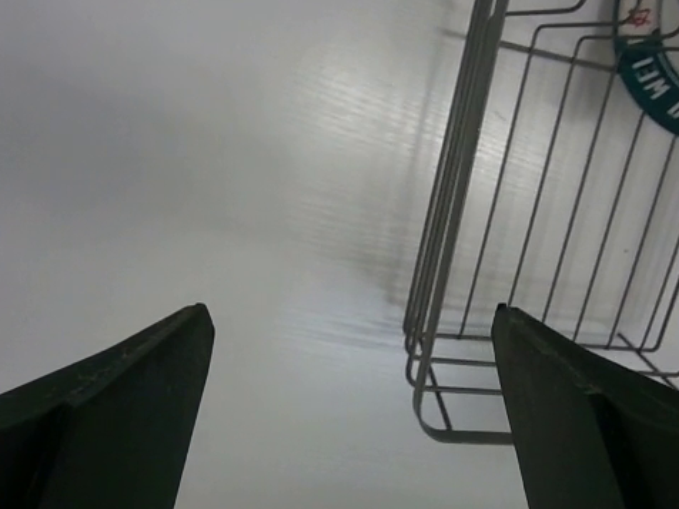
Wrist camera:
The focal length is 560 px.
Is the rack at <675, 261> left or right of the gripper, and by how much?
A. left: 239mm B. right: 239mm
B
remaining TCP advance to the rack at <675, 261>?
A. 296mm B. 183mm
B
